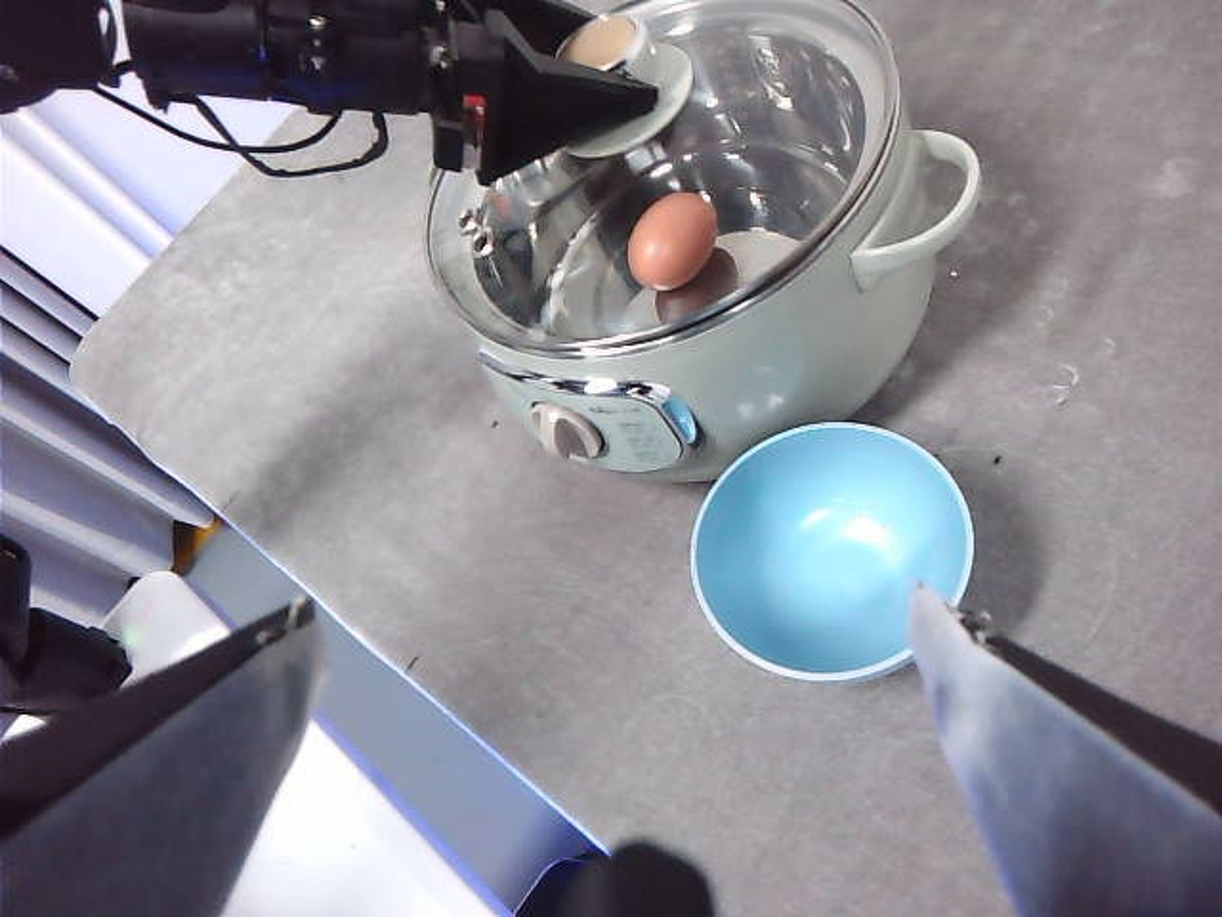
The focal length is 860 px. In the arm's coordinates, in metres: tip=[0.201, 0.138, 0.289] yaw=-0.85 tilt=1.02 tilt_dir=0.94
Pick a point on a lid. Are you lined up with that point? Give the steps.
Lid: at (764, 132)
Going straight down, the gripper lands at: (847, 898)
Error right in the image ≈ 0.019 m (measured in the arm's xy plane; from this camera angle, the point appears left of the landing spot)
Error up in the image ≈ 0.356 m
Image right, in the arm's axes = (cos(yaw), sin(yaw)) = (cos(-0.85), sin(-0.85)) = (0.660, -0.751)
Image up, in the arm's axes = (-sin(yaw), cos(yaw)) = (0.751, 0.660)
Move = error right × image right + error up × image up = 0.019 × (0.660, -0.751) + 0.356 × (0.751, 0.660) = (0.280, 0.221) m
Goal = tip + move = (0.201, 0.138) + (0.280, 0.221) = (0.481, 0.359) m
Length of the move = √(0.280² + 0.221²) = 0.357 m
Lined up (within 0.02 m)? 0.357 ≥ 0.02, so no
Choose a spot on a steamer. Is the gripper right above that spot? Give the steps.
Steamer: at (764, 325)
Going straight down, the gripper lands at: (847, 898)
Error right in the image ≈ 0.009 m (measured in the arm's xy plane; from this camera angle, the point appears left of the landing spot)
Error up in the image ≈ 0.195 m
Image right, in the arm's axes = (cos(yaw), sin(yaw)) = (cos(-0.85), sin(-0.85)) = (0.660, -0.751)
Image up, in the arm's axes = (-sin(yaw), cos(yaw)) = (0.751, 0.660)
Move = error right × image right + error up × image up = 0.009 × (0.660, -0.751) + 0.195 × (0.751, 0.660) = (0.152, 0.122) m
Goal = tip + move = (0.201, 0.138) + (0.152, 0.122) = (0.353, 0.260) m
Length of the move = √(0.152² + 0.122²) = 0.195 m
Lined up (within 0.02 m)? 0.195 ≥ 0.02, so no
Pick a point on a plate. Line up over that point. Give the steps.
Plate: at (835, 553)
Going straight down, the gripper lands at: (847, 898)
Error right in the image ≈ 0.017 m
Error up in the image ≈ 0.145 m
Image right, in the arm's axes = (cos(yaw), sin(yaw)) = (cos(-0.85), sin(-0.85)) = (0.660, -0.751)
Image up, in the arm's axes = (-sin(yaw), cos(yaw)) = (0.751, 0.660)
Move = error right × image right + error up × image up = 0.017 × (0.660, -0.751) + 0.145 × (0.751, 0.660) = (0.120, 0.083) m
Goal = tip + move = (0.201, 0.138) + (0.120, 0.083) = (0.321, 0.221) m
Length of the move = √(0.120² + 0.083²) = 0.146 m
Lined up already (within 0.02 m)? 0.146 ≥ 0.02, so no
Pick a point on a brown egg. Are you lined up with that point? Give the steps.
Brown egg: at (673, 241)
Going straight down, the gripper lands at: (847, 898)
Error right in the image ≈ -0.036 m
Error up in the image ≈ 0.298 m
Image right, in the arm's axes = (cos(yaw), sin(yaw)) = (cos(-0.85), sin(-0.85)) = (0.660, -0.751)
Image up, in the arm's axes = (-sin(yaw), cos(yaw)) = (0.751, 0.660)
Move = error right × image right + error up × image up = -0.036 × (0.660, -0.751) + 0.298 × (0.751, 0.660) = (0.200, 0.224) m
Goal = tip + move = (0.201, 0.138) + (0.200, 0.224) = (0.401, 0.362) m
Length of the move = √(0.200² + 0.224²) = 0.300 m
Lined up (within 0.02 m)? 0.300 ≥ 0.02, so no
